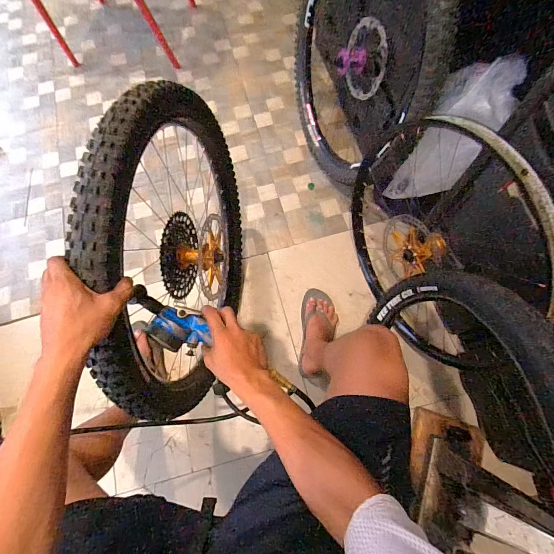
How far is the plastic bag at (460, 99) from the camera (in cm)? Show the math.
Edge pixels: (503, 56), (421, 197)
True size: about 38.4 cm
Size in pixels = sqrt((503 - 421)^2 + (197 - 56)^2) = 163 px
Focal length: about 320 px
Depth = focal length * true size / size in pixels = 320 * 38.4 / 163 = 75.4 cm
